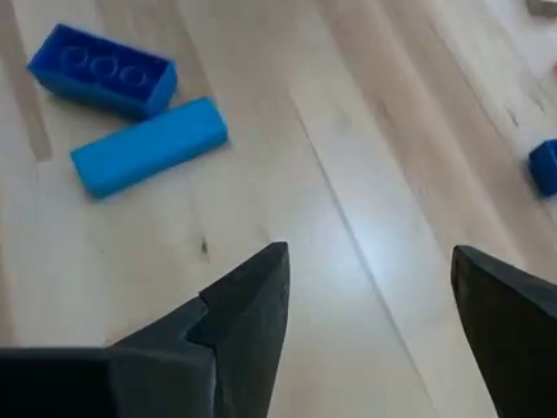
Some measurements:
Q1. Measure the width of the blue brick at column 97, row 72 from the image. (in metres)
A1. 0.034 metres

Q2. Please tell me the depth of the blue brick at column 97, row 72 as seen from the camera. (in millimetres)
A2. 218 millimetres

